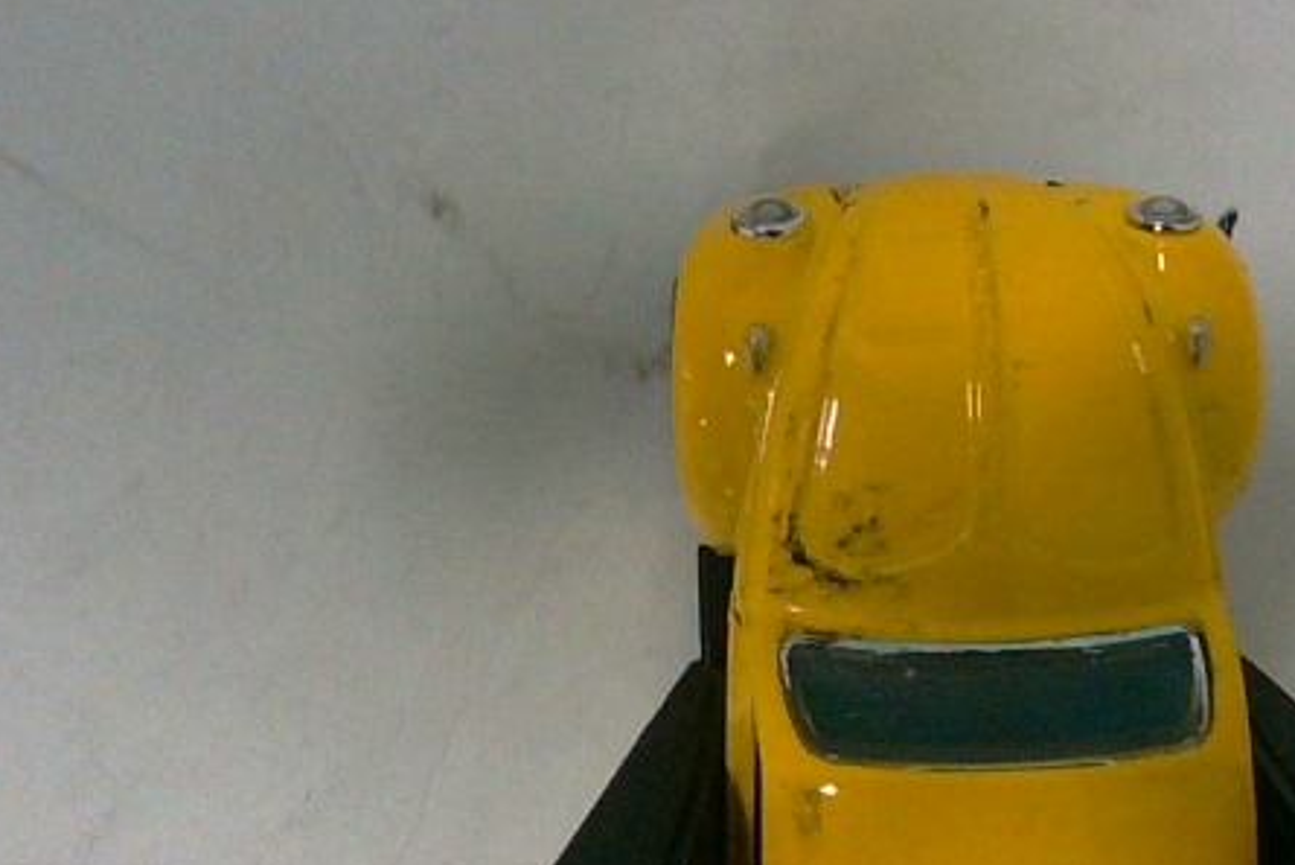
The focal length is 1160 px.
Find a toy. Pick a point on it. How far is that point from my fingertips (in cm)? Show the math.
Where the fingertips would meet: at (907, 691), depth ≈ 10.0 cm
Toy: at (967, 394), depth ≈ 8.1 cm
Ahead = object depth - fingertip depth = 8.1 - 10.0 = -1.9 cm
Right of the fingertips ≈ 0.3 cm
Down from the fingertips ≈ -2.5 cm
Total distance = √(ahead² + right² + down²) = √((-1.9)² + 0.3² + (-2.5)²) = 3.2 cm
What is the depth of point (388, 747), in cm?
10.9
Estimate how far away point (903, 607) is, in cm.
8.1
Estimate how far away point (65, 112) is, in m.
0.106
